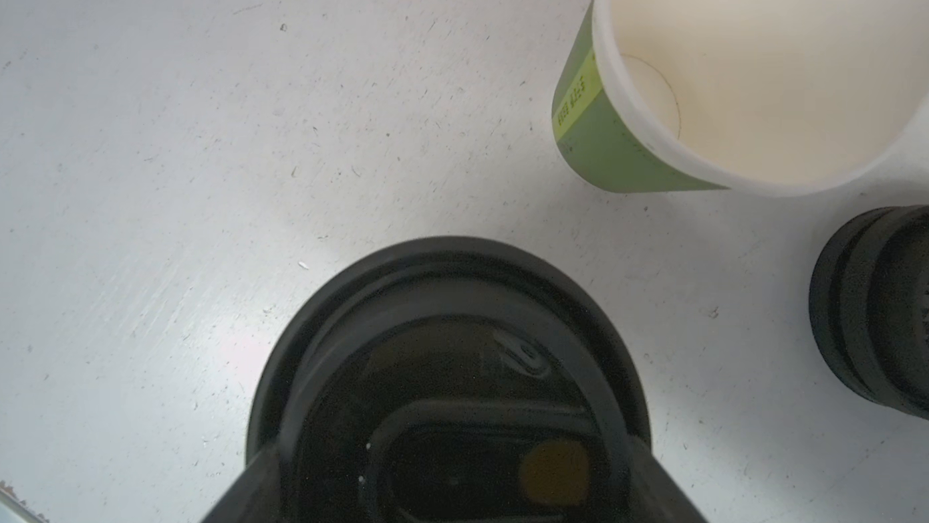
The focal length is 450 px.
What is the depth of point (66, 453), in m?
0.205
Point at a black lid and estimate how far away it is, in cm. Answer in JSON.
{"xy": [444, 318], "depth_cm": 8.2}
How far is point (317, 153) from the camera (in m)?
0.218
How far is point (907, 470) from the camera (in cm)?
20.7
